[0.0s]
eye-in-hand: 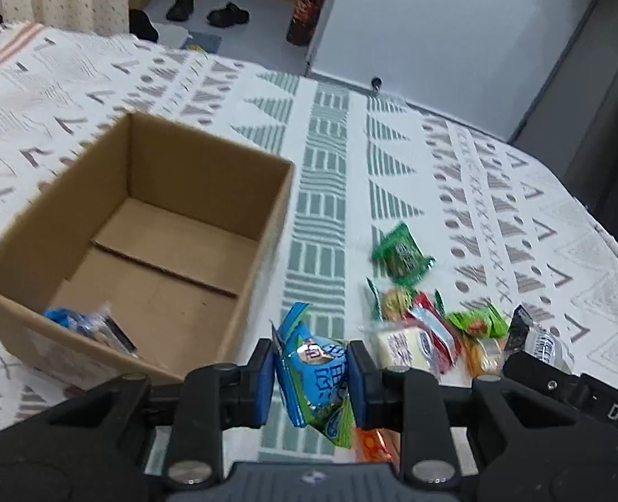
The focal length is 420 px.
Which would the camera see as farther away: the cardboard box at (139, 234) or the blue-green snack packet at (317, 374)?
The cardboard box.

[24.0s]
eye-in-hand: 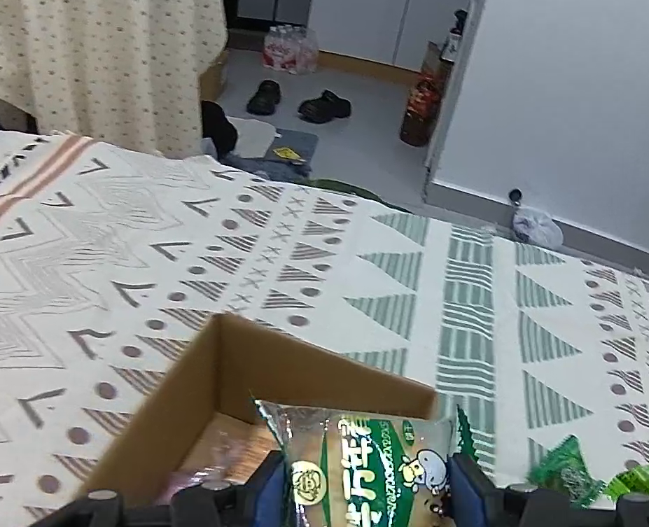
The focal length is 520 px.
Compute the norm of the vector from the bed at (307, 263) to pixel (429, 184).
115.1 cm.

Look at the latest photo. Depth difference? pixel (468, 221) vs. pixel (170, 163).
87.9 cm.

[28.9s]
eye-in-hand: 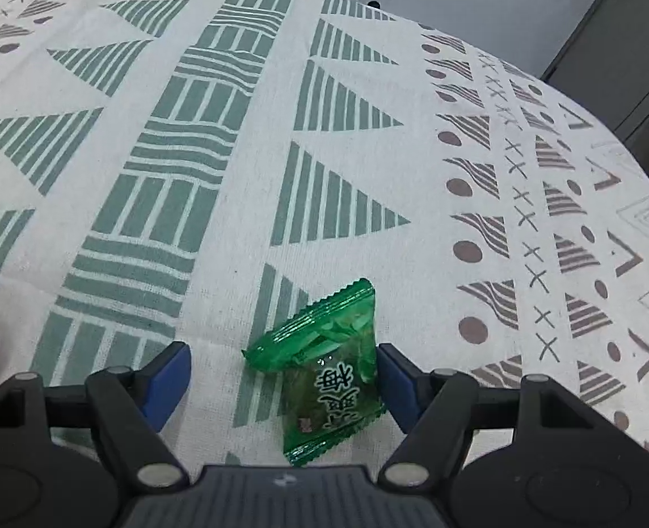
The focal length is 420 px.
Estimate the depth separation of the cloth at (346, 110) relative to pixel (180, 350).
13.2 cm.

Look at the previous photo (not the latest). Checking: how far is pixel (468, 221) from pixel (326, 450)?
152.0 cm.

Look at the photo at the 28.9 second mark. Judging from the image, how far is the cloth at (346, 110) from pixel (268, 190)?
9.2 cm.

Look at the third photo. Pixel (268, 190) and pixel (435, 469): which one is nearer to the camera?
Pixel (435, 469).

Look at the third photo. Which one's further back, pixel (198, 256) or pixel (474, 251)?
Pixel (474, 251).

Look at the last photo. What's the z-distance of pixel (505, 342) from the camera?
20.5 cm.

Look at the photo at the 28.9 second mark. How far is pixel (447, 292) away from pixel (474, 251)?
3.8 cm.

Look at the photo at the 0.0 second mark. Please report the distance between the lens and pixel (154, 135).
32.4 cm.

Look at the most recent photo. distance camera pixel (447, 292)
20.8 cm.

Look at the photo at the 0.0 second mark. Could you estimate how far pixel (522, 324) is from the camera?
21.9 cm.

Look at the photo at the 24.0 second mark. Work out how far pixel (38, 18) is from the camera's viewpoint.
67.7 cm.

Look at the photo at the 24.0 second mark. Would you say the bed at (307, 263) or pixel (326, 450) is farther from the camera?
The bed at (307, 263).

